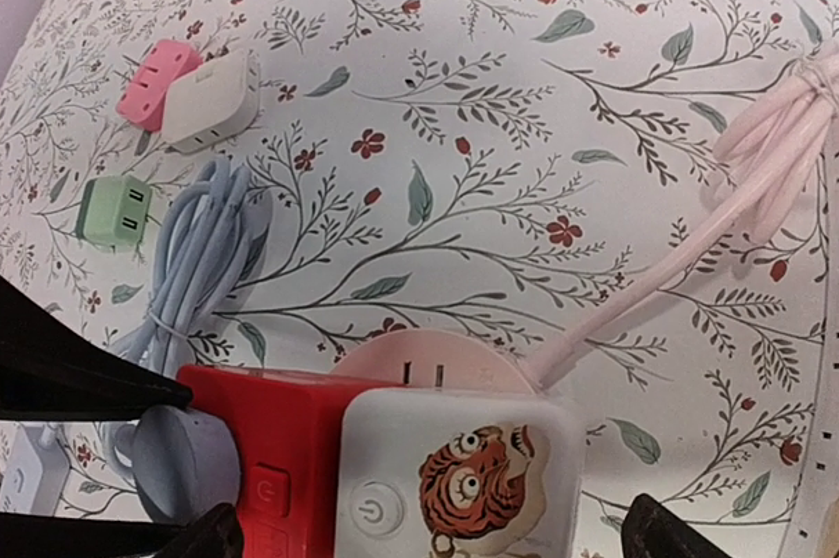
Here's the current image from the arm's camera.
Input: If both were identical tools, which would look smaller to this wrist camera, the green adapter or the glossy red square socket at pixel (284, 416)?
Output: the green adapter
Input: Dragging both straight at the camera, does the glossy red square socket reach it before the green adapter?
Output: yes
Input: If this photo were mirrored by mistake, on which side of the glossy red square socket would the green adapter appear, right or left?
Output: right
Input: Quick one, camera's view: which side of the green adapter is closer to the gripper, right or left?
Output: right
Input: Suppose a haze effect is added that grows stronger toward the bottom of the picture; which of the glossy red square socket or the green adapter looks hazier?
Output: the glossy red square socket
